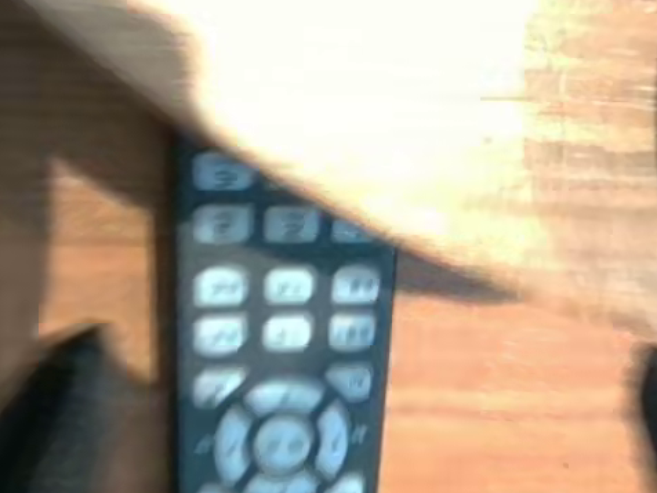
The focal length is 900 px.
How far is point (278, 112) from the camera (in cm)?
9.8
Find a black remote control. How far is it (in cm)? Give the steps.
Position in the image: (282, 269)
Edges: (176, 415), (380, 424)
Apparent size = √((380 - 176)² + (424 - 415)²) = 204 px
Actual size ≈ 4.6 cm
Depth = focal length × actual size / apparent size = 900 × 4.6 / 204 = 20.3 cm
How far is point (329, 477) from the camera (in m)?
0.208
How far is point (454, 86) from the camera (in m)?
0.101
